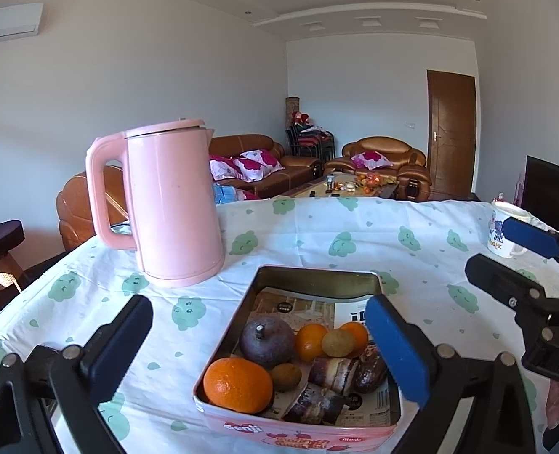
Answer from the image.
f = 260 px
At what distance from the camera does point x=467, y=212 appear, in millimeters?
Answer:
Measured from the camera, point x=467, y=212 is 482mm away.
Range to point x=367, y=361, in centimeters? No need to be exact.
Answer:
The camera is separated from point x=367, y=361 by 18cm.
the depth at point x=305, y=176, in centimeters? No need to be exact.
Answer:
The camera sees point x=305, y=176 at a depth of 327cm.
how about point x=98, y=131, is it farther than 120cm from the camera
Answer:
yep
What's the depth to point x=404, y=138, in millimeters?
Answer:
The camera sees point x=404, y=138 at a depth of 3729mm.
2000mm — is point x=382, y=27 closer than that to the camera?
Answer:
nope
